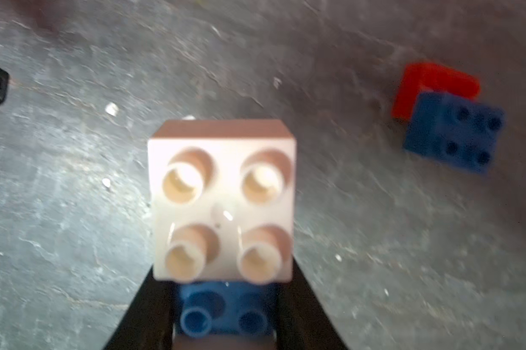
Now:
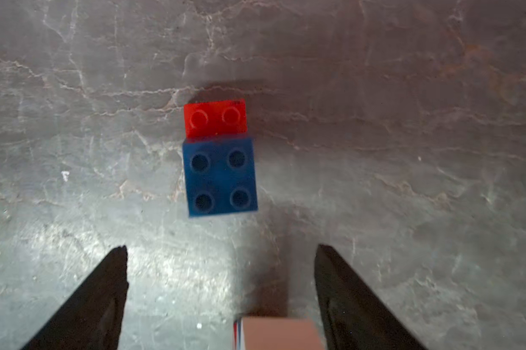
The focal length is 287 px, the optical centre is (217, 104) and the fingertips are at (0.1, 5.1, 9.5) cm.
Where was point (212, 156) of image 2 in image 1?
[474, 113]
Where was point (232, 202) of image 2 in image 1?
[475, 159]
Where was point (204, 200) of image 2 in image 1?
[451, 147]
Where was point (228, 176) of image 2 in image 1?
[480, 135]
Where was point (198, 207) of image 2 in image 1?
[445, 151]
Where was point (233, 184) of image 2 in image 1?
[483, 144]
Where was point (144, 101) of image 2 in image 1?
[369, 46]
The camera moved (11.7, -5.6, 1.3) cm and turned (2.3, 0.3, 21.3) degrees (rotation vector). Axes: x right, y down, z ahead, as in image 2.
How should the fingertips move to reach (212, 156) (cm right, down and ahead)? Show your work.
In image 1: (474, 113)
Lens distortion: small
Without the rotation = (474, 113) rotated by (-2.3, -0.3, -21.3) degrees = (458, 31)
Shift in x = 458 - 212 = 246 px
Pixels from centre = 458 - 217 = 241 px
Depth = (focal length × move right - pixels from centre × move ahead) / shift = (287 × 11.7 - 241 × 1.3) / 246 = (3357.9 - 313.3) / 246 = 3044.6 / 246 = 12.4 cm
Right of the camera = (x - centre x) × depth / focal length = (212 - 217) × 12.4 / 287 = -0.2 cm
Down from the camera = (y - centre y) × depth / focal length = (156 - 104) × 12.4 / 287 = 2.2 cm
From the fingertips = (right, down, depth) - fingertips = (-0.2, 2.2, 12.4) - (0.1, 5.1, 9.5) = (-0.3, -2.9, 2.9) cm
Would the fingertips close on that exact spot? no
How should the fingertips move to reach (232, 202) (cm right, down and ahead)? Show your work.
In image 1: (475, 159)
Lens distortion: small
Without the rotation = (475, 159) rotated by (-2.3, -0.3, -21.3) degrees = (477, 73)
Shift in x = 477 - 232 = 245 px
Pixels from centre = 477 - 217 = 260 px
Depth = (focal length × move right - pixels from centre × move ahead) / shift = (287 × 11.7 - 260 × 1.3) / 245 = (3357.9 - 338) / 245 = 3019.9 / 245 = 12.3 cm
Right of the camera ≈ 0.6 cm
Down from the camera ≈ 3.9 cm
From the fingertips = (right, down, depth) - fingertips = (0.6, 3.9, 12.3) - (0.1, 5.1, 9.5) = (0.5, -1.2, 2.8) cm
Would the fingertips close on that exact spot? no
